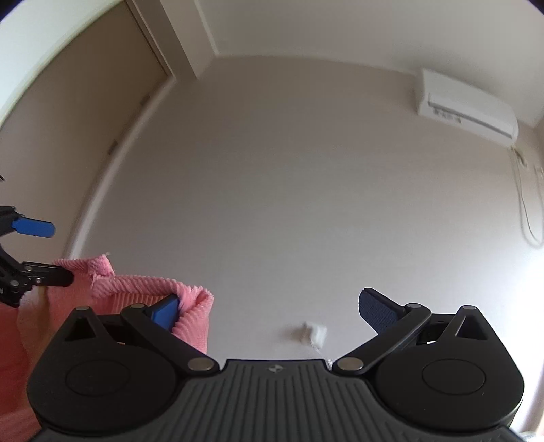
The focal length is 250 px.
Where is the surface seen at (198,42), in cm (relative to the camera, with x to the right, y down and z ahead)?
(-51.4, -123.2, 123.5)

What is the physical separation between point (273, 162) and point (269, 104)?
419 mm

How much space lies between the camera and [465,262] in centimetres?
93.4

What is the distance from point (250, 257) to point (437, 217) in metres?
0.891

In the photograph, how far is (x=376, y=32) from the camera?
1082mm

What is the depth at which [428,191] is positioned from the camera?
106.9cm

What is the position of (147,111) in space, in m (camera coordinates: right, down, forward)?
(-0.892, -0.838, 1.419)

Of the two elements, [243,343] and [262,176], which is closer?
[243,343]

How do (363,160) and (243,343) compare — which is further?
(363,160)

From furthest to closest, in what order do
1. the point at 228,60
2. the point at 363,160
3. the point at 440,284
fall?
the point at 228,60 → the point at 363,160 → the point at 440,284

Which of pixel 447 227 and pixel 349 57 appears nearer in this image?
pixel 447 227

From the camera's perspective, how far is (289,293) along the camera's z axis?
101.8 centimetres

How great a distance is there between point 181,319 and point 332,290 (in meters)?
0.949

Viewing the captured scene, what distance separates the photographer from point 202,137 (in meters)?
1.320

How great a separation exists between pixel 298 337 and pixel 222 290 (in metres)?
0.376

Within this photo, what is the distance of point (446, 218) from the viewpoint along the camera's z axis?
1.015 metres

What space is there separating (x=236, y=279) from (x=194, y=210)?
15.92 inches

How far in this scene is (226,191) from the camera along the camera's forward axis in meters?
1.196

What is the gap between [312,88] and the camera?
1347mm

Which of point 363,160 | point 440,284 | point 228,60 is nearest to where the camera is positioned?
point 440,284

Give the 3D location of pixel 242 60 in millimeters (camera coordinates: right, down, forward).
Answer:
(-254, -1246, 1509)

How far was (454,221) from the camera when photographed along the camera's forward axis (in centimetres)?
100.5

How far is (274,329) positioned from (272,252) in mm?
326
